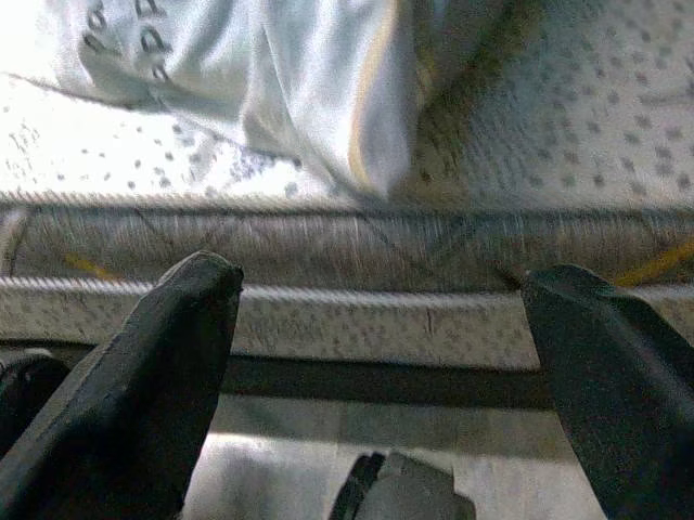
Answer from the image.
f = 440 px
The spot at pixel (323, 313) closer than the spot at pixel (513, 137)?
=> No
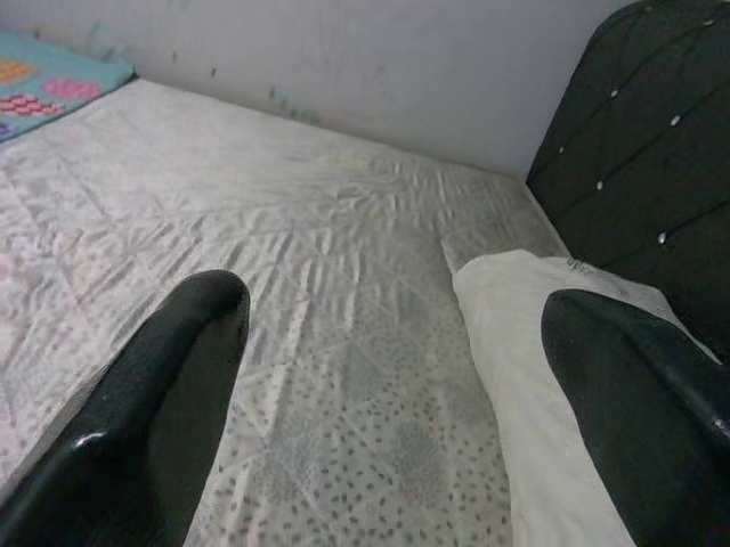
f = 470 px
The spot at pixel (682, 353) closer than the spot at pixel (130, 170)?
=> Yes
